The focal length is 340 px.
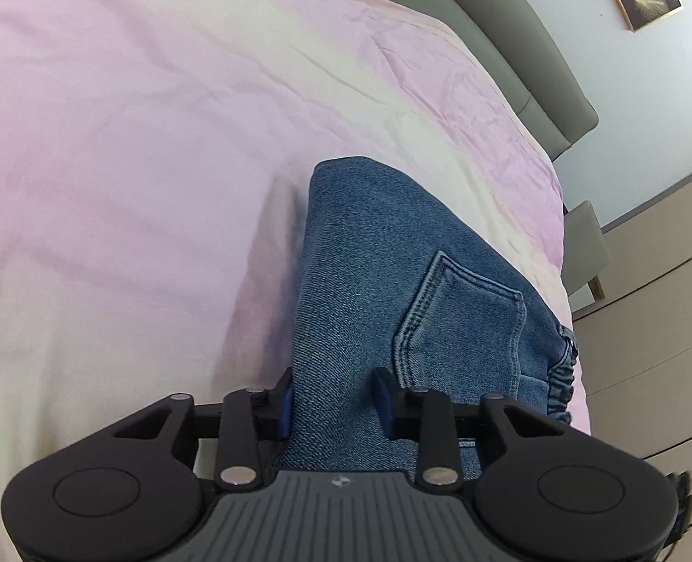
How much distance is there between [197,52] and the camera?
193 millimetres

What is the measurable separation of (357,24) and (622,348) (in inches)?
65.65

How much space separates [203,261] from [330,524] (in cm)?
12.4

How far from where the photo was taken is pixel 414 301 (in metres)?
0.166

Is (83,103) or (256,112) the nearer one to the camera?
(83,103)

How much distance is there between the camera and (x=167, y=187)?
141 mm

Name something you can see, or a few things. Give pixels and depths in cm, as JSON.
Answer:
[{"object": "grey headboard", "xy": [537, 65], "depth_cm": 74.6}, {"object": "chair", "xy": [587, 245], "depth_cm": 93.3}]

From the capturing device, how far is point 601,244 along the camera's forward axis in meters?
0.934

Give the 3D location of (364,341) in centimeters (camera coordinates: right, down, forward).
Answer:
(0.8, 2.5, 14.0)

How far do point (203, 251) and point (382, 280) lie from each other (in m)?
0.083

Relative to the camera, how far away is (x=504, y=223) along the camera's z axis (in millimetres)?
514

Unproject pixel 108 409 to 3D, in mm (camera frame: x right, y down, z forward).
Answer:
(-82, 44, 90)

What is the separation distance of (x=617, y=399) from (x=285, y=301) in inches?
66.28

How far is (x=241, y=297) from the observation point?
0.150 m

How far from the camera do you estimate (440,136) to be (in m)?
0.465

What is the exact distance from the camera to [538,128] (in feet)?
2.889

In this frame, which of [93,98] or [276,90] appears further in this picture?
[276,90]

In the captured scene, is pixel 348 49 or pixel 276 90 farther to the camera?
pixel 348 49
